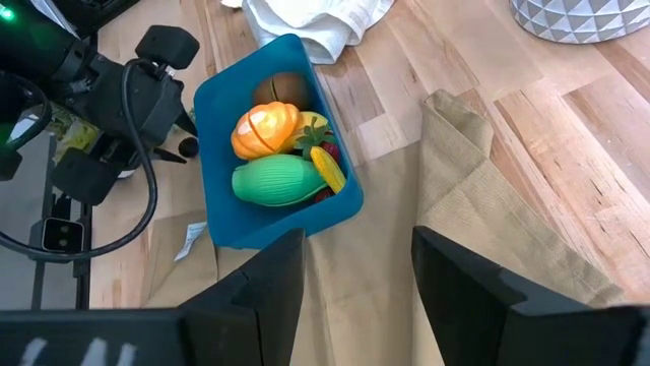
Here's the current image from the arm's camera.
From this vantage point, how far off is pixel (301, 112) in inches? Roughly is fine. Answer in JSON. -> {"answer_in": 12}
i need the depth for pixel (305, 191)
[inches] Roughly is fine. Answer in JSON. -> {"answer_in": 11}
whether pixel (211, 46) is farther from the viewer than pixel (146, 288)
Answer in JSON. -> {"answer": true}
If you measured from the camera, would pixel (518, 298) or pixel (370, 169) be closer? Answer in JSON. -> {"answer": "pixel (518, 298)"}
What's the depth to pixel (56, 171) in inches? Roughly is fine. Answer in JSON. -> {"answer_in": 10}
